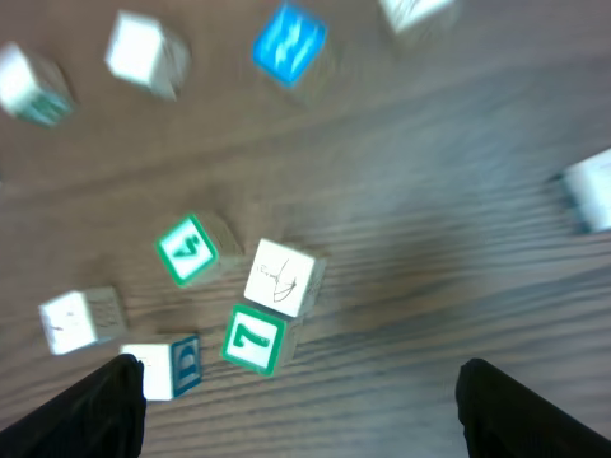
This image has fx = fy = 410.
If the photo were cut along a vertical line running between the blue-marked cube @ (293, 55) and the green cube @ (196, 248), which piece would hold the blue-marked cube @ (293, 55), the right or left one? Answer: right
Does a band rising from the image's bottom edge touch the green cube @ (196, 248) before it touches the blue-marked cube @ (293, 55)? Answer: yes
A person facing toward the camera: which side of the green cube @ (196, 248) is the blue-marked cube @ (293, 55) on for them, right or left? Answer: left
